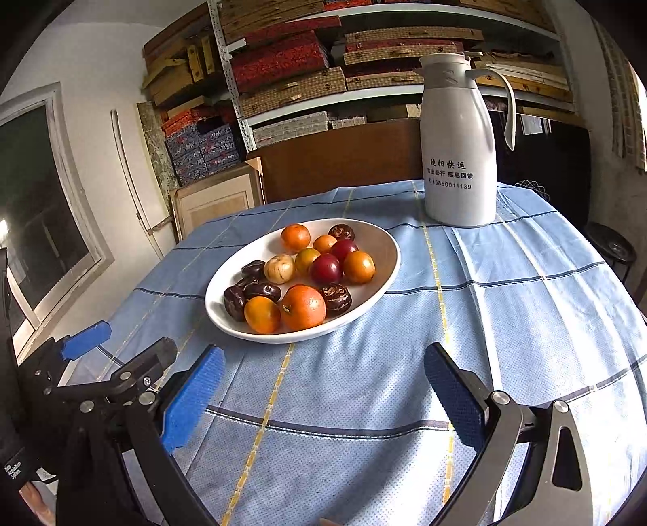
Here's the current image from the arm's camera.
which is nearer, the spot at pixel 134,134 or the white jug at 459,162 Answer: white jug at 459,162
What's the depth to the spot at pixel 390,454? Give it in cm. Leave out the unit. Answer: 14.2
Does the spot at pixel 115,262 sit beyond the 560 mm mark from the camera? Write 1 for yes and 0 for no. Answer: 1
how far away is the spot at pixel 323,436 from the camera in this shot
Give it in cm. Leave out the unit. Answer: 16.6
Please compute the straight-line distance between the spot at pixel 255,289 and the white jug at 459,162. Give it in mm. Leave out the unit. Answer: 343
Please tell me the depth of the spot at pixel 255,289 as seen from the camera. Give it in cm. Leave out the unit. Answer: 27.4
